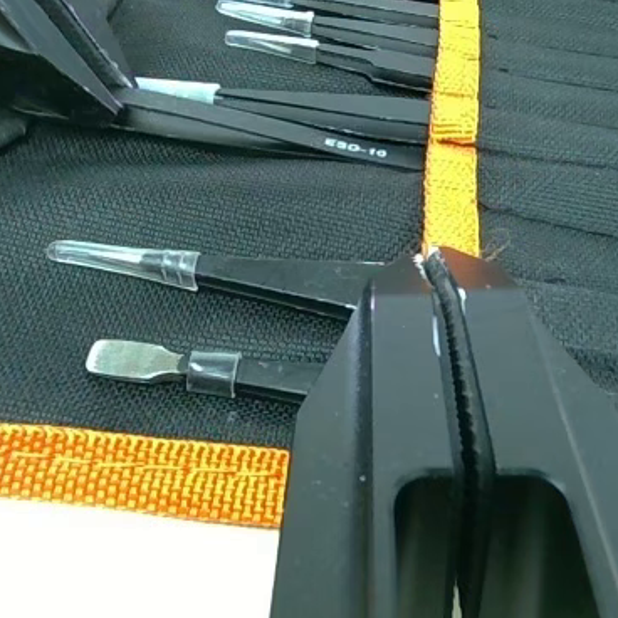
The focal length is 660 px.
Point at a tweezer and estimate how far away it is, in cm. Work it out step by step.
Pixel: (403, 71)
Opposite edges: (226, 42), (431, 74)
Apparent span = √((431 − 226)² + (74 − 42)²) = 207 px
Actual span ≈ 5.1 cm
Depth = focal length × actual span / apparent span = 660 × 5.1 / 207 = 16.3 cm
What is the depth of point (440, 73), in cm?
15.0
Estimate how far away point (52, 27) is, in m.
0.13
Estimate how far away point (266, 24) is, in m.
0.16
